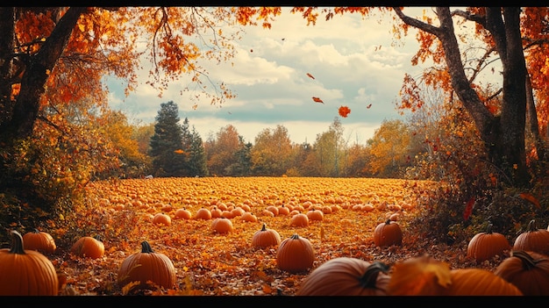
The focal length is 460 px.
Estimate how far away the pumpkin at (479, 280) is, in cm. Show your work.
Edge pixels: (445, 293), (522, 293)
Physical span ≈ 32.8 cm
Span in the image = 522 - 445 = 77 px
Depth = focal length · physical span / span in the image = 460 · 32.8 / 77 = 195.9 cm
